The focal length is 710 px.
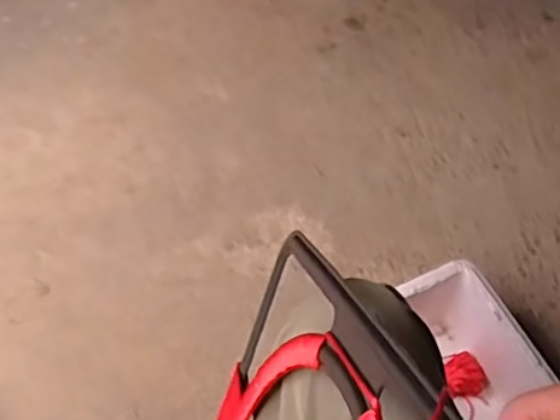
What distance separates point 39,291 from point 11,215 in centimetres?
12.6

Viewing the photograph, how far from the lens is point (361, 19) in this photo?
4.405 feet

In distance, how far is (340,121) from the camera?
1.19m

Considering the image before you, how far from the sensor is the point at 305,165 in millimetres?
1138

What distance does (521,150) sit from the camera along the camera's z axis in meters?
1.17

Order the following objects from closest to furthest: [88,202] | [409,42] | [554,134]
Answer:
[88,202] < [554,134] < [409,42]

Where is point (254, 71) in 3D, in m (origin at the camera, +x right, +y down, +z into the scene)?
(-0.045, -0.241, 1.247)

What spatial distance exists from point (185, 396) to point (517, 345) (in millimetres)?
411

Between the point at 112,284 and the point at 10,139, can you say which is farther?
the point at 10,139

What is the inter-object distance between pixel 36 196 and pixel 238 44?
1.517 feet

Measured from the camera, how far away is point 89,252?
3.325 feet

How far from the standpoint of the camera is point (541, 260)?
104.7cm

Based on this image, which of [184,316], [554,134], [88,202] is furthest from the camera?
[554,134]

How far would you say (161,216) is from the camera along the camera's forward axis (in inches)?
41.81

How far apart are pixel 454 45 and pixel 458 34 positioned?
39 mm

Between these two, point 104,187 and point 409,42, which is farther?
point 409,42

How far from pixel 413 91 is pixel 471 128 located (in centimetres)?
12.3

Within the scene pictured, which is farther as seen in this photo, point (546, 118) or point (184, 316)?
point (546, 118)

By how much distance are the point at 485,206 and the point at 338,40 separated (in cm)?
42.6

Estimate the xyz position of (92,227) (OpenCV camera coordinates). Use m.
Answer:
(-0.269, 0.025, 1.034)

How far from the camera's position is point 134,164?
1.11 m

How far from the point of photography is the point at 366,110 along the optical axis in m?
1.21

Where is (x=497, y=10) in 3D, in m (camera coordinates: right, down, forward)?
(0.432, -0.397, 1.394)
